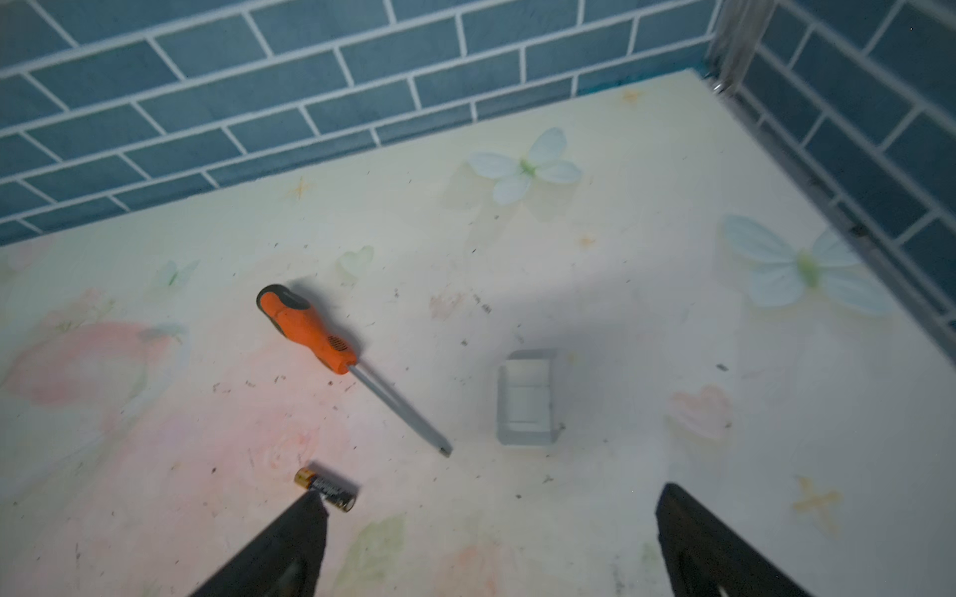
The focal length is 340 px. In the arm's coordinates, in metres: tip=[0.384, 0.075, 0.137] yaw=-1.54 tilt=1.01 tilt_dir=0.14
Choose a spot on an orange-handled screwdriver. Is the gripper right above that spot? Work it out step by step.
Orange-handled screwdriver: at (310, 329)
Going straight down, the gripper lands at: (518, 516)
Error right in the picture ≈ -0.150 m
Error up in the picture ≈ 0.119 m
Picture right, in the arm's axes = (cos(yaw), sin(yaw)) = (cos(-1.54), sin(-1.54)) = (0.031, -1.000)
Picture up, in the arm's axes = (-sin(yaw), cos(yaw)) = (1.000, 0.031)
Move = error right × picture right + error up × picture up = -0.150 × (0.031, -1.000) + 0.119 × (1.000, 0.031) = (0.114, 0.154) m
Target = tip + move = (0.384, 0.075) + (0.114, 0.154) = (0.498, 0.229) m
Length of the move = √(0.114² + 0.154²) = 0.192 m
Lined up (within 0.02 m)? 0.192 ≥ 0.02, so no
